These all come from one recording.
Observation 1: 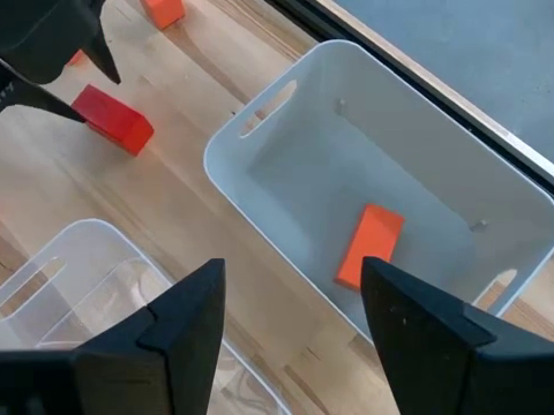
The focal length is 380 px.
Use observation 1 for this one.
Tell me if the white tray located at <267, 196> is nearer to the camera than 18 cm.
no
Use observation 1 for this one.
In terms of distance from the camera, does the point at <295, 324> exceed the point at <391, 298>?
yes
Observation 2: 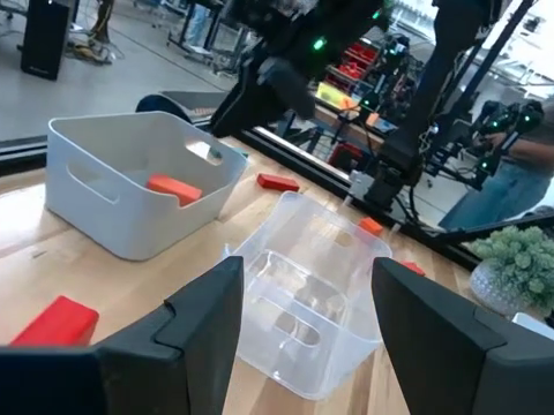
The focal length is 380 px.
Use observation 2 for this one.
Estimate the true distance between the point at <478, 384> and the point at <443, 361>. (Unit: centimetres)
It comes to 1.0 cm.
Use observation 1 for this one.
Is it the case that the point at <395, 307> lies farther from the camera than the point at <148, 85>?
no
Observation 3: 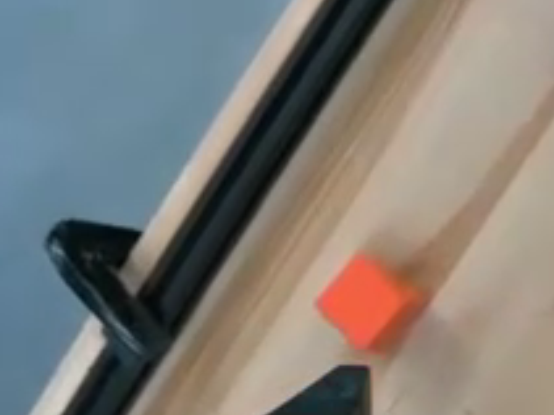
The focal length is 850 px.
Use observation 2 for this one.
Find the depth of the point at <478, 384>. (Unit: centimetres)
The camera is 6.1 cm from the point at <478, 384>.
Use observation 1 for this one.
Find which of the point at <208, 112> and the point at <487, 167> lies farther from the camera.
I'd go with the point at <208, 112>.
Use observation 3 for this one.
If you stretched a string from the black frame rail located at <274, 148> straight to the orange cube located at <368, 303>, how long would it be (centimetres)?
Just about 9.2 cm.
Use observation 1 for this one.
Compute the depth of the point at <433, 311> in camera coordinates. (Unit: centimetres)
About 7.1 cm from the camera.
